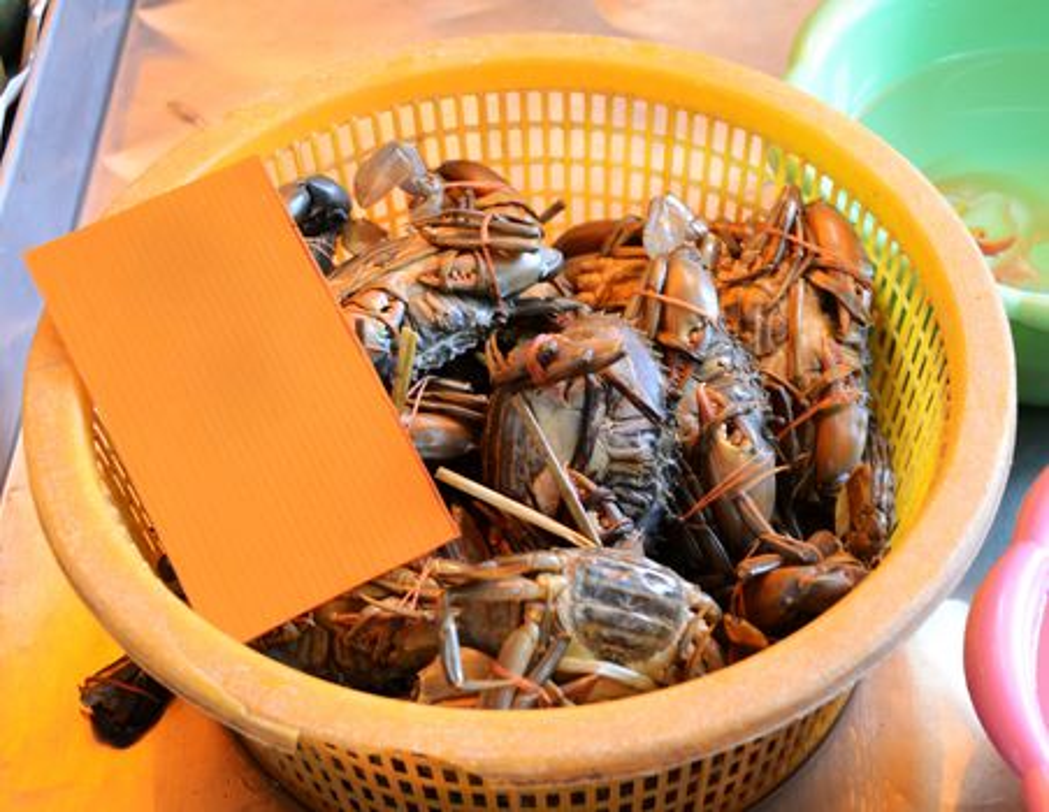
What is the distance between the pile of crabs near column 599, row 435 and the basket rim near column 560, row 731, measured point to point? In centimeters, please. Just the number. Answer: 20.1
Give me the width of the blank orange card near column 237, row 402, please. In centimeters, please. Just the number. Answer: 11.7
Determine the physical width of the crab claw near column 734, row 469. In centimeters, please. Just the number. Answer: 3.5
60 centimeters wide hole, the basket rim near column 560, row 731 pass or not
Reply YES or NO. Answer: YES
